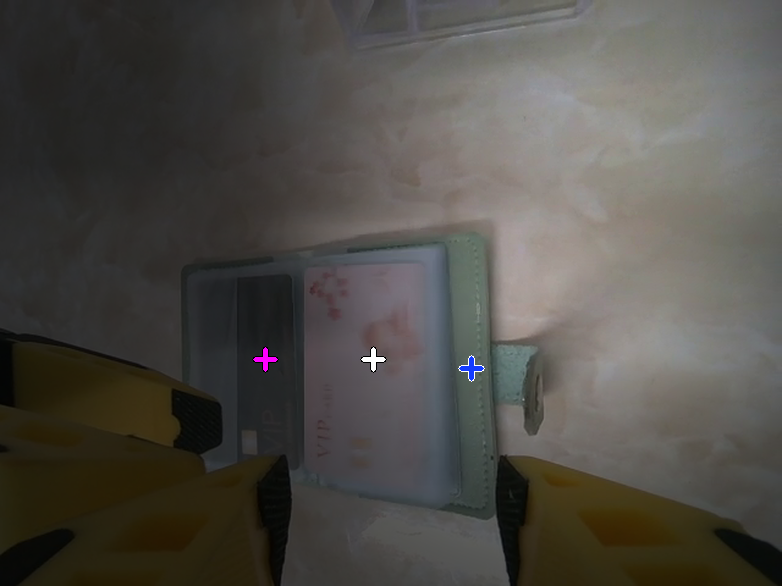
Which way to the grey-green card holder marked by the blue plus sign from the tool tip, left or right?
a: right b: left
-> a
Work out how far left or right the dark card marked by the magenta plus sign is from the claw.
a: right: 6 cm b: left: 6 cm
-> b
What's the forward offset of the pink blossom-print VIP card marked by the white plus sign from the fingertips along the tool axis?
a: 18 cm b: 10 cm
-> b
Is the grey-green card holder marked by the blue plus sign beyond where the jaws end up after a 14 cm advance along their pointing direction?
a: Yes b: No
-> b
